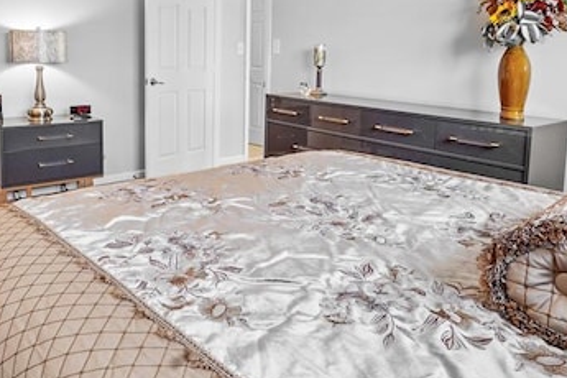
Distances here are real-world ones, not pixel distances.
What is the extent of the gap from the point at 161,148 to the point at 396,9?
2408 mm

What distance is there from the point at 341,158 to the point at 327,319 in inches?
62.7

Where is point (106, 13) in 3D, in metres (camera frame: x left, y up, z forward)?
(1.49, 1.47, 5.02)

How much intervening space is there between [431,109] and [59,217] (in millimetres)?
2648

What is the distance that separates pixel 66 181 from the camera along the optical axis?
4547 mm

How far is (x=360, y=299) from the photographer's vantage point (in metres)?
1.14

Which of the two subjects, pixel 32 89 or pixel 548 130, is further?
pixel 32 89

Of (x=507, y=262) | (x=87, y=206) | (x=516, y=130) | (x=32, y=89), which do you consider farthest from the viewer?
(x=32, y=89)

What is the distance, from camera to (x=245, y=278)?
1.22m

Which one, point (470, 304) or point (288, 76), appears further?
point (288, 76)

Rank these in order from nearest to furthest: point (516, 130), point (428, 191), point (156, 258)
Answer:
point (156, 258)
point (428, 191)
point (516, 130)

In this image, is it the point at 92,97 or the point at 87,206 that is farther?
the point at 92,97

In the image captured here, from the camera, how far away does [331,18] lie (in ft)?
14.9

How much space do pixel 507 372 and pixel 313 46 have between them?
409 cm

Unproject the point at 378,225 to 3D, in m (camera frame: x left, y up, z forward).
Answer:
(-0.25, -0.10, 1.61)

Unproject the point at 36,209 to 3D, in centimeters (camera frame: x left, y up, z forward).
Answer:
(70, -6, 169)

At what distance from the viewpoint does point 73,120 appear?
4547 mm

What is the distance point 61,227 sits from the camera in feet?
4.97

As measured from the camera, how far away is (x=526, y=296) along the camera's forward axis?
1.05m

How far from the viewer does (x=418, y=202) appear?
6.13ft

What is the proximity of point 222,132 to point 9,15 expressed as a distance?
2.22m

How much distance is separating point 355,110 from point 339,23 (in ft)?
3.30

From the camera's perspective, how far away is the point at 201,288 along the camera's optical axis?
116cm
